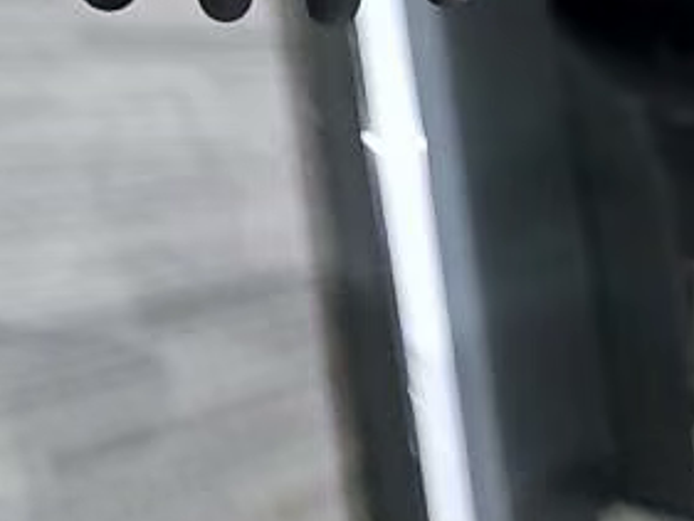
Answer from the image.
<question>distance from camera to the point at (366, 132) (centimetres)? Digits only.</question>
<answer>73.1</answer>
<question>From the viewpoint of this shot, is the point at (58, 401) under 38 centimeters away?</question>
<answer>No</answer>
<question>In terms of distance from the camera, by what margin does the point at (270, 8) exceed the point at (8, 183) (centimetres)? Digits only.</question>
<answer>17.4</answer>
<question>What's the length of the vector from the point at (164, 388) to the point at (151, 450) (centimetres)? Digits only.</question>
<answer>5.8</answer>
